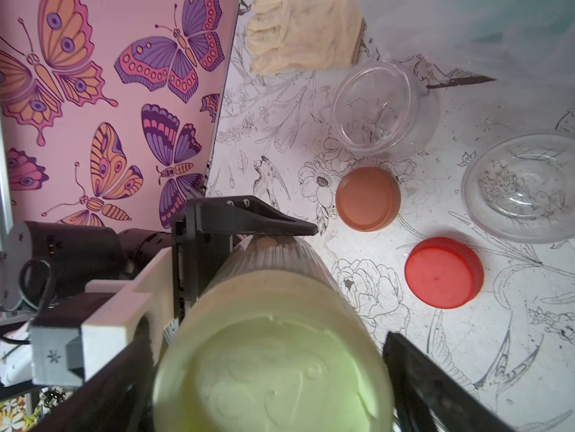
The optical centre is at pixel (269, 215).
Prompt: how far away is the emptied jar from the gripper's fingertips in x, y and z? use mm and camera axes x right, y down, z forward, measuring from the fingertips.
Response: (109, -135, 131)

